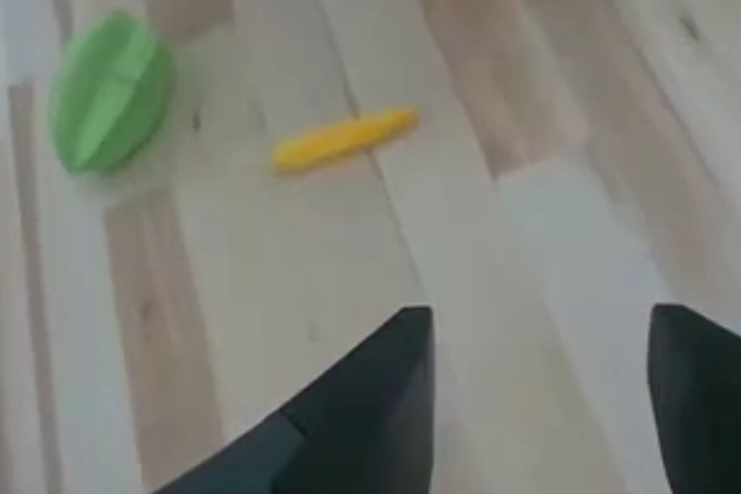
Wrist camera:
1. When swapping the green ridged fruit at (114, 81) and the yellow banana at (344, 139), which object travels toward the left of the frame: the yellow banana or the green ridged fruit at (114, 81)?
The yellow banana.
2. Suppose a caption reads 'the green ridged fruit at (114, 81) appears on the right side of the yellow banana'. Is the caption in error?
Yes.
